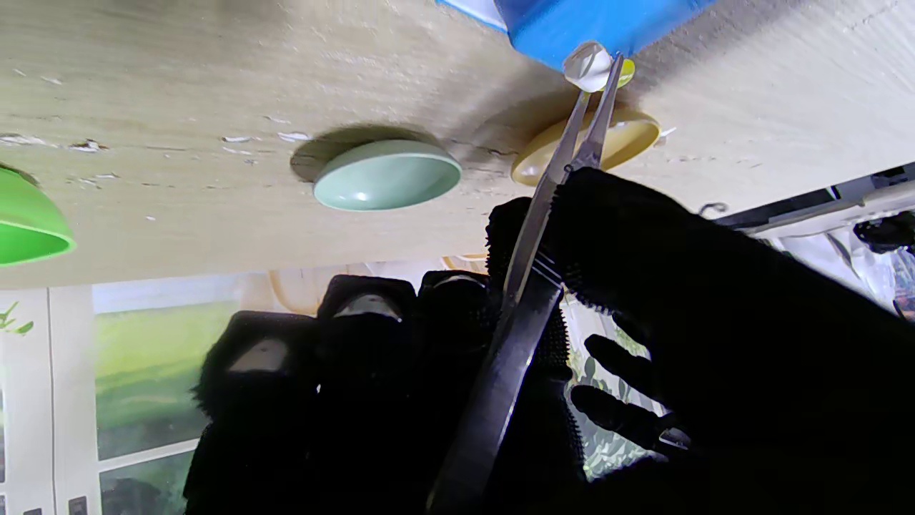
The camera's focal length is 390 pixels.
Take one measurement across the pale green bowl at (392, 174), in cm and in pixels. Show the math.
True span ≈ 9.3 cm
Edge pixels: (315, 183), (460, 167)
Span in the image = √((460 − 315)² + (183 − 167)²) = 146 px
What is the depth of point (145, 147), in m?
0.202
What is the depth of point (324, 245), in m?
0.466
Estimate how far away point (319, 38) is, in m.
0.151
